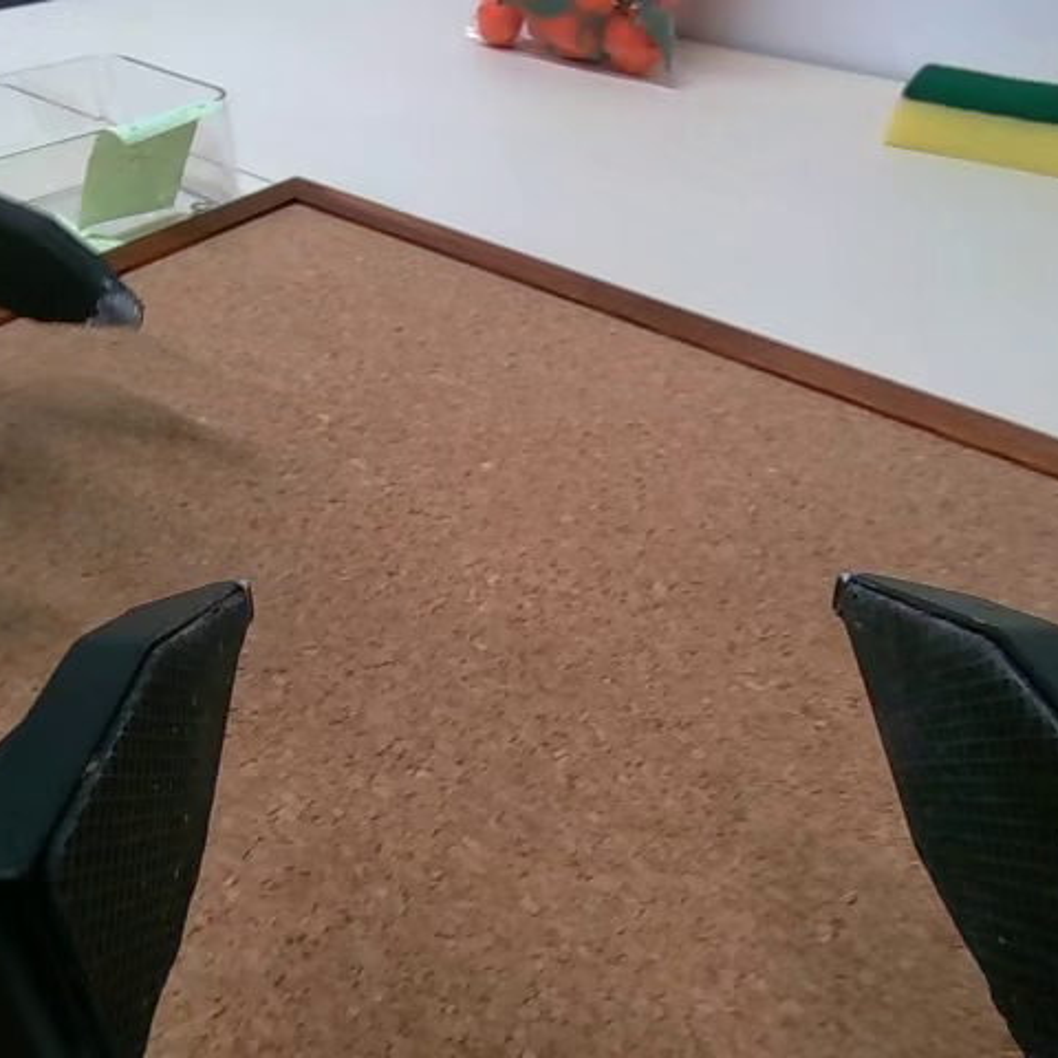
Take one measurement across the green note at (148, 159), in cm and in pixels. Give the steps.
Physical span ≈ 3.5 cm
Edge pixels: (138, 122), (162, 207)
Span in pixels = √((162 − 138)² + (207 − 122)²) = 88 px
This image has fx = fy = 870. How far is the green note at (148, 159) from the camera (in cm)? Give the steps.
Distance from the camera = focal length × physical span ÷ span in pixels = 870 × 3.5 ÷ 88 = 34.6 cm
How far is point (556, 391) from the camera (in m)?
0.269
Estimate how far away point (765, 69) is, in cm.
58.4
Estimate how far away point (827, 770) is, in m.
0.170
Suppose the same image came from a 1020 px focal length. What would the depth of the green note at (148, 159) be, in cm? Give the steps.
Distance from the camera = focal length × physical span ÷ span in pixels = 1020 × 3.5 ÷ 88 = 40.6 cm
